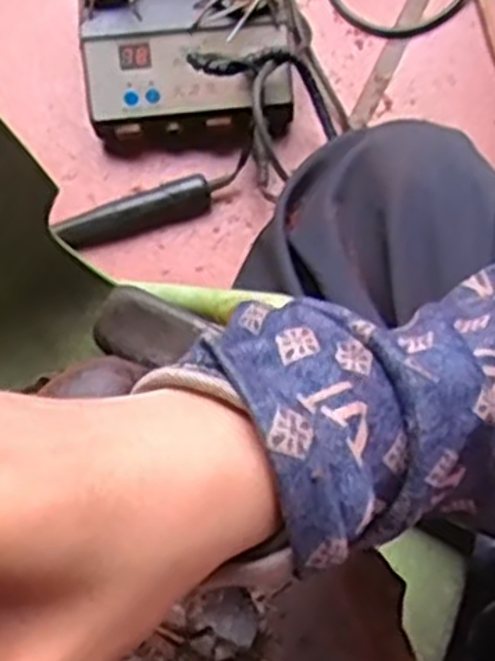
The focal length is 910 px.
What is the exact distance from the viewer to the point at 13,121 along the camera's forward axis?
0.809 metres

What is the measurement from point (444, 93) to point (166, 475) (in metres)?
0.664

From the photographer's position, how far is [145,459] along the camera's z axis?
20.5 cm

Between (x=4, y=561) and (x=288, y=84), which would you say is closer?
(x=4, y=561)

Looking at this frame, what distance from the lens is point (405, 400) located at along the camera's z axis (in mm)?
249

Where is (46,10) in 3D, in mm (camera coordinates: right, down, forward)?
(-186, -296, 832)

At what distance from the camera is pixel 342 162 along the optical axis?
56.4 centimetres

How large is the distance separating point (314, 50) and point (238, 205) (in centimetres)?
15.0

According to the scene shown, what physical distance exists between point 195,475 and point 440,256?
13.70 inches

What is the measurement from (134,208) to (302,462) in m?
0.569

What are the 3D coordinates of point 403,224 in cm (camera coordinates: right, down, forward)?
(9.1, -6.2, 53.3)

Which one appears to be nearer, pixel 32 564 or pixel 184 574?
pixel 32 564

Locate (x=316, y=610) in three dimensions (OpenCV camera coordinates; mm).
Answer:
(26, 105, 343)

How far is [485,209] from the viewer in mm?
522

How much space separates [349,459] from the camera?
22.4 cm

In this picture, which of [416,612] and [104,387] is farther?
[416,612]

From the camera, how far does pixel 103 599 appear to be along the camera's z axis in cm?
19.3

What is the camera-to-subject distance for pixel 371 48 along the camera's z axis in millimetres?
807

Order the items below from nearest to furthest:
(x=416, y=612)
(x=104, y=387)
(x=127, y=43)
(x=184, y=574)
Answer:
(x=184, y=574)
(x=104, y=387)
(x=416, y=612)
(x=127, y=43)

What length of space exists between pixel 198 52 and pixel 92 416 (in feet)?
1.863

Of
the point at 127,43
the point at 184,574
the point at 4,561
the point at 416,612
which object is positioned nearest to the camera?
the point at 4,561

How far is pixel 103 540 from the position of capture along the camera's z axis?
0.191 m

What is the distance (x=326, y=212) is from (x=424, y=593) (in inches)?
8.92
